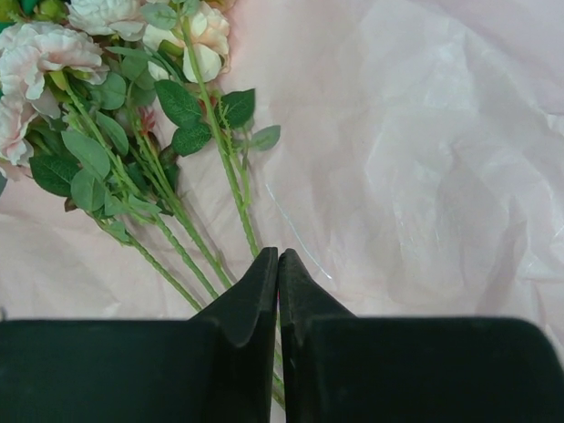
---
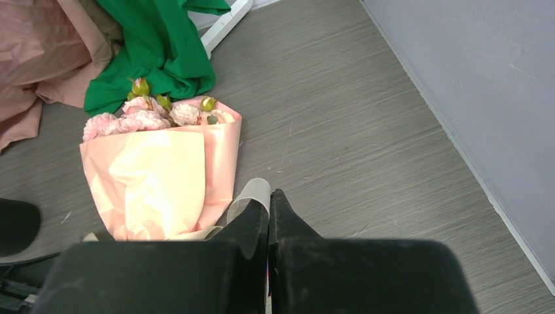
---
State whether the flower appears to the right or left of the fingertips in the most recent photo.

Left

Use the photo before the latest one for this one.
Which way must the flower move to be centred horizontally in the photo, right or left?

Right

